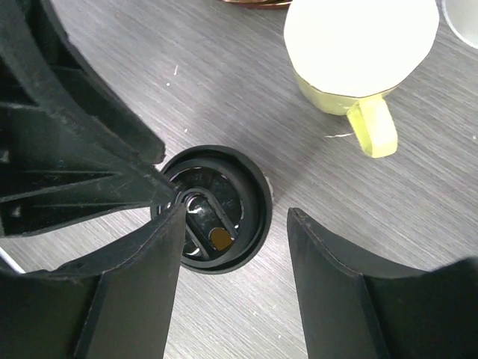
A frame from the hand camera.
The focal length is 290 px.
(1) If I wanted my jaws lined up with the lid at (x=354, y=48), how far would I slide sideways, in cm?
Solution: Right 6.9 cm.
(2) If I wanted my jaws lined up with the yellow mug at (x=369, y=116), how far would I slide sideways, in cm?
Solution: Right 8.3 cm.
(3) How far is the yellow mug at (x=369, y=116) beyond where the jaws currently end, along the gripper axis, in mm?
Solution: 64 mm.
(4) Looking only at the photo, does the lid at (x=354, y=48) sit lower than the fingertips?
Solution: No.
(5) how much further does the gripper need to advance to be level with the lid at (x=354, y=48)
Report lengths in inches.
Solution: 3.4 in.
